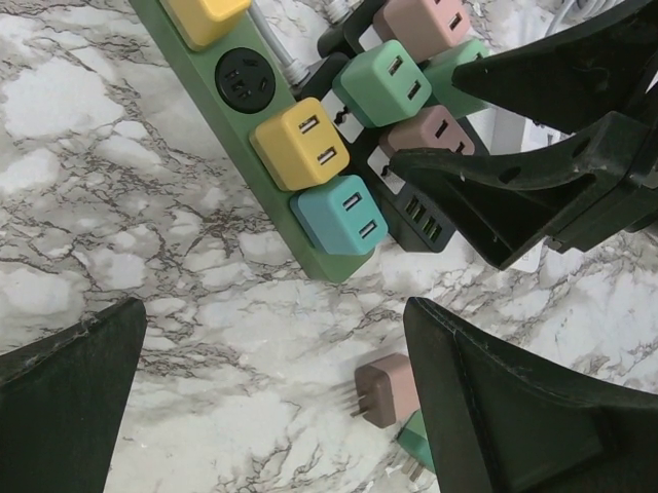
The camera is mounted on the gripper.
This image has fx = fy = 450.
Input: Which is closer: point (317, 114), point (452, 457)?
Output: The closer one is point (452, 457).
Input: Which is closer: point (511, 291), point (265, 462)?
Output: The closer one is point (265, 462).
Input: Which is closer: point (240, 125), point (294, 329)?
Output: The closer one is point (240, 125).
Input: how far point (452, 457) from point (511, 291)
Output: Close to 13.9 inches.
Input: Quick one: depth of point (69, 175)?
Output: Point (69, 175) sits about 9.2 inches away.
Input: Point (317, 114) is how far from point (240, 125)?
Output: roughly 2.1 inches
